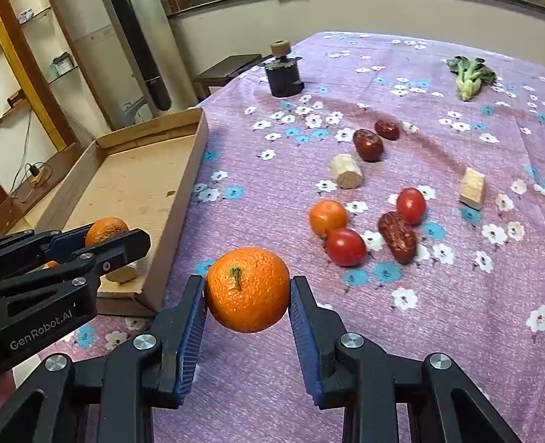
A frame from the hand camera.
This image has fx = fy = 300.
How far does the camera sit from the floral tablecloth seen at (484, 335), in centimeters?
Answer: 17.0 centimeters.
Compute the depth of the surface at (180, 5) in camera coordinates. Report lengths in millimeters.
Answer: 1670 millimeters.
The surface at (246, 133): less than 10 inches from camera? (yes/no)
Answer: No.
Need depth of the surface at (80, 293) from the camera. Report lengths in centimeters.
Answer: 10.8 centimeters.
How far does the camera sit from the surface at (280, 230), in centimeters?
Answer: 28.1 centimeters.
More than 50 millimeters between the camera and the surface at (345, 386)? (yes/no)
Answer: Yes.
